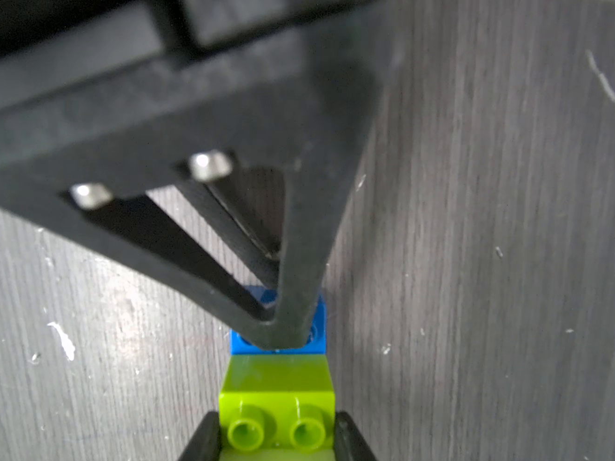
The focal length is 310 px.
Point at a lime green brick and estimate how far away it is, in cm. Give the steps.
Position in the image: (278, 395)
Opposite edges: (219, 403), (334, 402)
Span in the image = sqrt((334 - 219)^2 + (403 - 402)^2) = 115 px
True span ≈ 3.2 cm
Depth = focal length * true span / span in the image = 310 * 3.2 / 115 = 8.6 cm
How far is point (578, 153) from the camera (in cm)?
10.8
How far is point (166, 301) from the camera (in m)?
0.12
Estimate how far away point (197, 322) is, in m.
0.12
